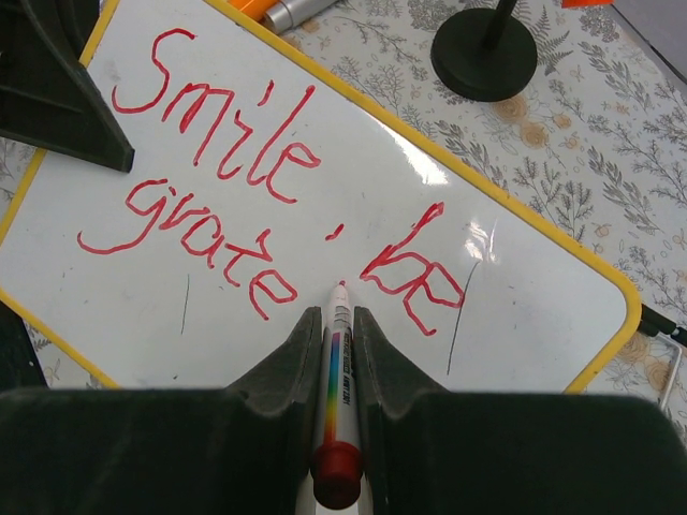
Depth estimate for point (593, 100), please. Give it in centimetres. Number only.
45.5
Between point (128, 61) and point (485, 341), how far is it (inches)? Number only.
8.9
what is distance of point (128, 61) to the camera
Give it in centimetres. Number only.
21.4
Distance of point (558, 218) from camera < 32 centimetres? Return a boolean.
False
